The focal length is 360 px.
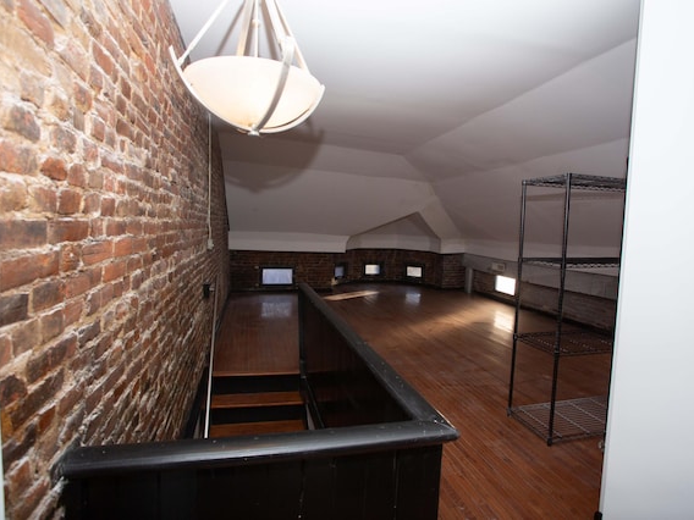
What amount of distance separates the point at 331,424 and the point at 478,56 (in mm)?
2609

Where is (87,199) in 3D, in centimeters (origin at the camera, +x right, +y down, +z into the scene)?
(-75, -17, 103)

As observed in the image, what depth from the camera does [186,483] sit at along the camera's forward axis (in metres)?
0.99

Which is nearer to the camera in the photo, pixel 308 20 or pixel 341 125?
pixel 308 20

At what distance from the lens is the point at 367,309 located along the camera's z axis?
6551 mm

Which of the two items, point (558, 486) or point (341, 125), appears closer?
point (558, 486)

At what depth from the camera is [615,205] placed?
382cm

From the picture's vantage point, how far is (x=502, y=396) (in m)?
3.30

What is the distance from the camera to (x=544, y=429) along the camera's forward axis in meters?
2.76

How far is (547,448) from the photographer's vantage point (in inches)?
99.7

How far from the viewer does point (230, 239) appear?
23.6ft

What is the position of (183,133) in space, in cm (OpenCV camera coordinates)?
(-105, -81, 230)

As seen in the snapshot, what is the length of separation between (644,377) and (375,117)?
3149 millimetres

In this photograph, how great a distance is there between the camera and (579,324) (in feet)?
18.8

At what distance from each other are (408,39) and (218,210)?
11.5 ft

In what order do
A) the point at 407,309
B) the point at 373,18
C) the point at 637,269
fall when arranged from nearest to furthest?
the point at 637,269
the point at 373,18
the point at 407,309

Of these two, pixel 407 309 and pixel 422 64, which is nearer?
pixel 422 64

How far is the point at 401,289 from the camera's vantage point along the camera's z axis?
848 cm

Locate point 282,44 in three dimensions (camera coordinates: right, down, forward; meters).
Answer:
(-0.16, -0.54, 0.89)

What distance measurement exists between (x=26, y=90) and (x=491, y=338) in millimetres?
5246

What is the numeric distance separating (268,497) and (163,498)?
29cm

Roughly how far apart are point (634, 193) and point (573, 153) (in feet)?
8.16

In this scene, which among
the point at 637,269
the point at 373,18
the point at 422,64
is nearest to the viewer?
the point at 637,269
